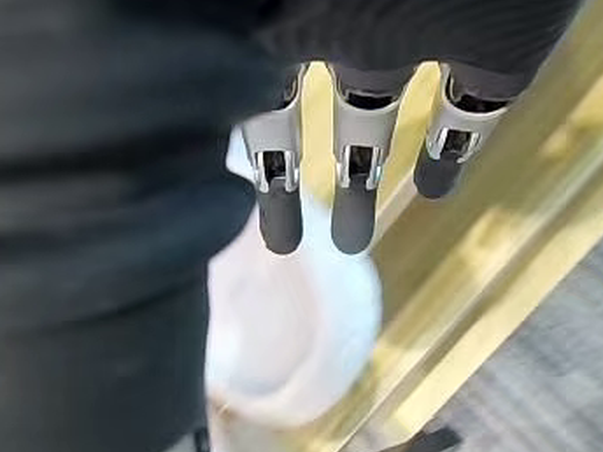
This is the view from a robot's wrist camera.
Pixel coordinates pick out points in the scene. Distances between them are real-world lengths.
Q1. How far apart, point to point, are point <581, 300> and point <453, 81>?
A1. Around 507 mm.

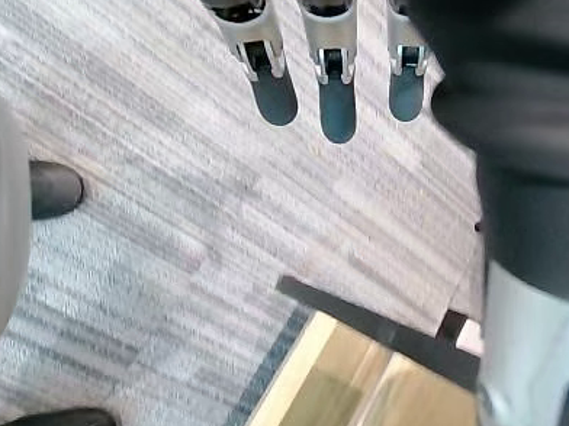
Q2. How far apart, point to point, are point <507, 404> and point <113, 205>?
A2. Around 542 mm.

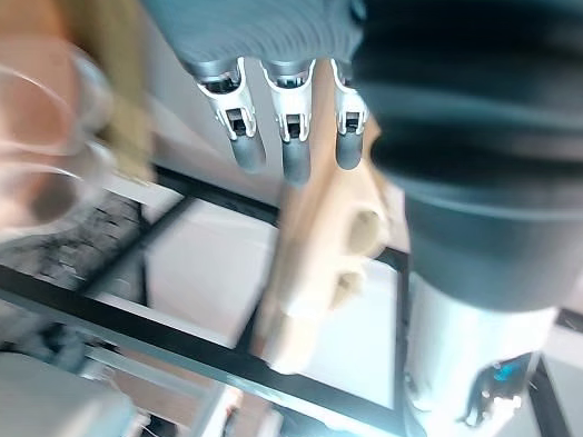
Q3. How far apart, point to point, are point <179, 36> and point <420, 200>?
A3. Around 54 mm.

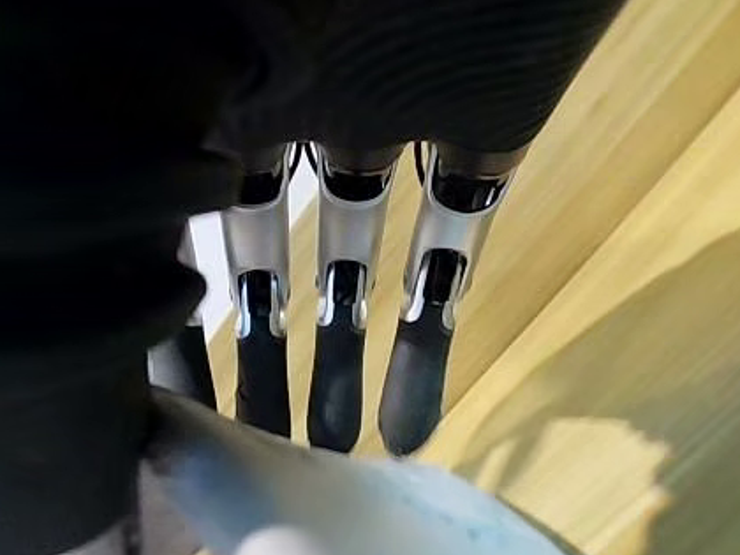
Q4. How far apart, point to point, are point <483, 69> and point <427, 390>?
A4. Around 83 mm.

